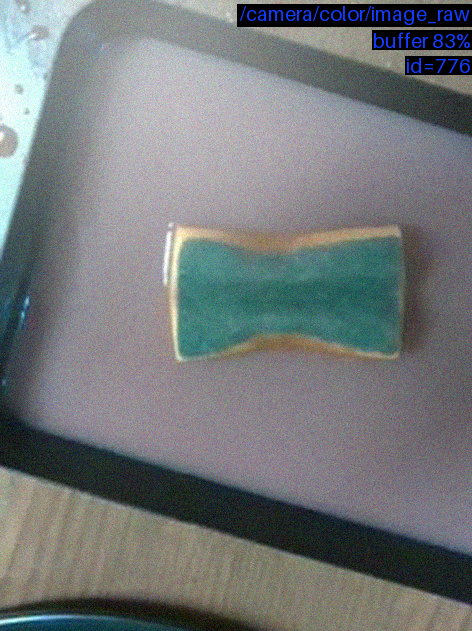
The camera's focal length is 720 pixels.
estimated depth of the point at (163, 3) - 28cm
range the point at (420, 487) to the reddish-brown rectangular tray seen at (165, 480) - 11cm
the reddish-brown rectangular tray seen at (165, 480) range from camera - 32cm
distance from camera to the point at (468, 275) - 31cm
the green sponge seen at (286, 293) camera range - 28cm
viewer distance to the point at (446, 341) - 31cm
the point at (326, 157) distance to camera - 30cm
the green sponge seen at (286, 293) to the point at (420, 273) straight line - 7cm
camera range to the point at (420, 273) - 31cm
